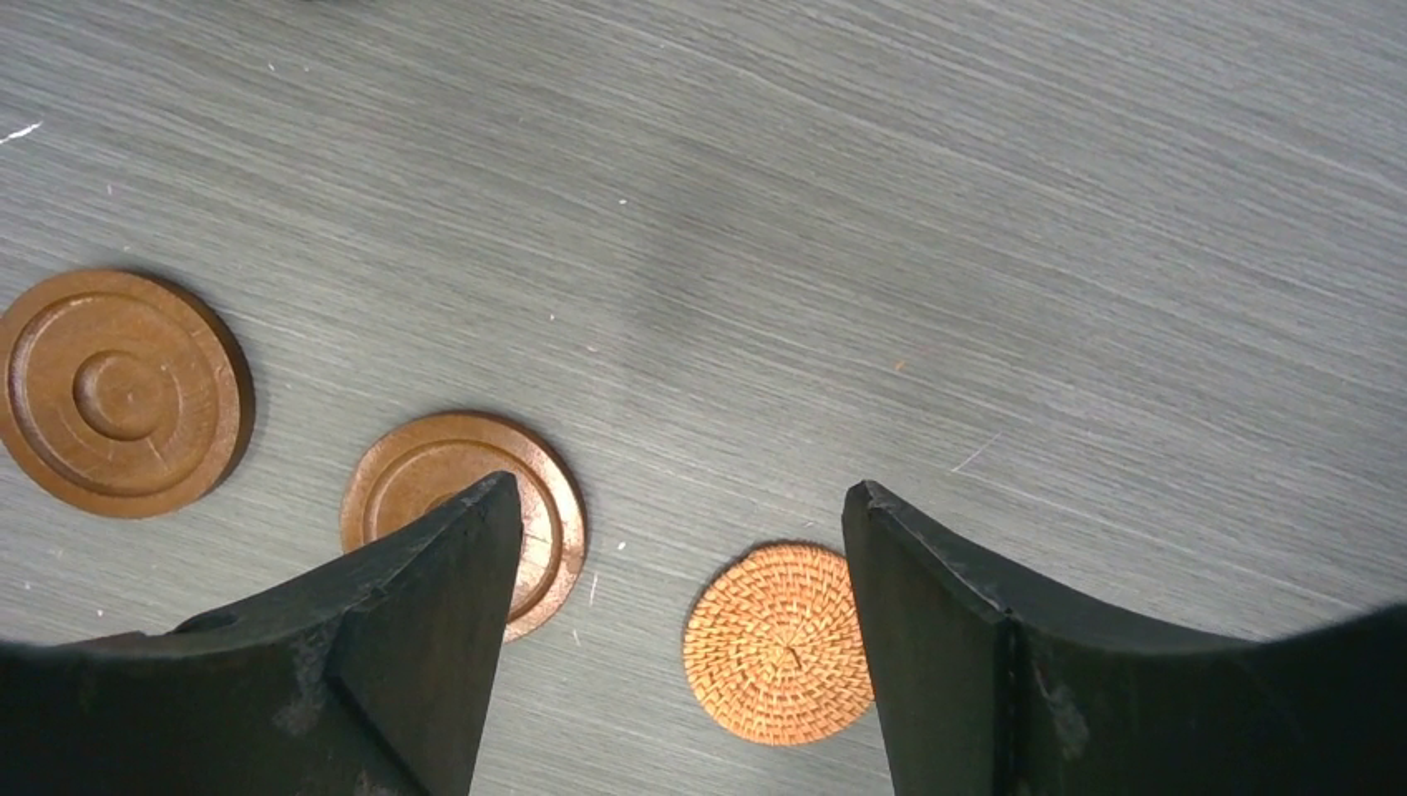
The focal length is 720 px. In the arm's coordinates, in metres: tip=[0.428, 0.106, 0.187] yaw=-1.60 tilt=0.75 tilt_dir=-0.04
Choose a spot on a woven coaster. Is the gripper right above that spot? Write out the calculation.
Woven coaster: pixel (774, 650)
Where the gripper would land: (679, 400)
Offset right in the image ~ 0.043 m
Offset up in the image ~ -0.118 m
Image right, in the arm's axes = (cos(yaw), sin(yaw)) = (cos(-1.60), sin(-1.60)) = (-0.029, -1.000)
Image up, in the arm's axes = (-sin(yaw), cos(yaw)) = (1.000, -0.029)
Move = offset right * image right + offset up * image up = 0.043 * (-0.029, -1.000) + (-0.118) * (1.000, -0.029) = (-0.119, -0.040) m
Target = tip + move = (0.428, 0.106) + (-0.119, -0.040) = (0.309, 0.066) m
Distance to move = sqrt((-0.119)**2 + (-0.040)**2) = 0.126 m
Lined up (within 0.02 m)? 0.126 >= 0.02, so no
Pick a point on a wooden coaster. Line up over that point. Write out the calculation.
Wooden coaster: pixel (125, 372)
Where the gripper would land: (679, 400)
Offset right in the image ~ -0.242 m
Offset up in the image ~ 0.012 m
Image right, in the arm's axes = (cos(yaw), sin(yaw)) = (cos(-1.60), sin(-1.60)) = (-0.029, -1.000)
Image up, in the arm's axes = (-sin(yaw), cos(yaw)) = (1.000, -0.029)
Move = offset right * image right + offset up * image up = -0.242 * (-0.029, -1.000) + 0.012 * (1.000, -0.029) = (0.019, 0.242) m
Target = tip + move = (0.428, 0.106) + (0.019, 0.242) = (0.447, 0.348) m
Distance to move = sqrt(0.019**2 + 0.242**2) = 0.243 m
Lined up before the move (within 0.02 m)? 0.243 >= 0.02, so no
